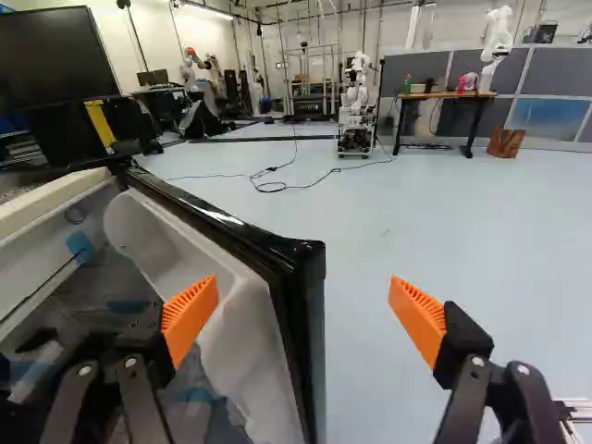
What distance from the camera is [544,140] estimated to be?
9.373ft

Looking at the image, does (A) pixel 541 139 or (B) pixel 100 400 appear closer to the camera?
(B) pixel 100 400

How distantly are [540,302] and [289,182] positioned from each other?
2125 mm

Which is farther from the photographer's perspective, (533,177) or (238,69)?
(238,69)

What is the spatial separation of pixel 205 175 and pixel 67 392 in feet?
10.090

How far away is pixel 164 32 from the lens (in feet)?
18.604

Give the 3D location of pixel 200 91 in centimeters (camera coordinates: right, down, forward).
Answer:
(-228.1, -306.4, 474.3)

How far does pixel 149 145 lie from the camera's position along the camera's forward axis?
3.836 meters

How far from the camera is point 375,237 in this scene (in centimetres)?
153.5

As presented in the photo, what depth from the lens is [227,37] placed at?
23.942ft

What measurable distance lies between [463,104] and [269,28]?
23.083 feet

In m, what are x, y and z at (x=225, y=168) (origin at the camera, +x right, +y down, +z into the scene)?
(-1.086, -0.858, 2.990)

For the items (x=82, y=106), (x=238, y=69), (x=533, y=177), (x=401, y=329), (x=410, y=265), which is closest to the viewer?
(x=401, y=329)

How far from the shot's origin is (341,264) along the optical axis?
1322 mm

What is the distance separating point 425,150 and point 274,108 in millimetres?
5688

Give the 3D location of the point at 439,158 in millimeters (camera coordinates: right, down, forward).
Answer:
(1752, -957, 2858)

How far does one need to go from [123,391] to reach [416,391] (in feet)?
3.131

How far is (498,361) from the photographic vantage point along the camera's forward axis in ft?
2.743

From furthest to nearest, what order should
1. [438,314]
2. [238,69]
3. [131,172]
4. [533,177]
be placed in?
[238,69] → [533,177] → [131,172] → [438,314]

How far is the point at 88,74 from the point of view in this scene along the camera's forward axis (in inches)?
105.71

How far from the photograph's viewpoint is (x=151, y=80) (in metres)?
5.382

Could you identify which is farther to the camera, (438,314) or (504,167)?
(504,167)

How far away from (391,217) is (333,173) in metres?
1.109
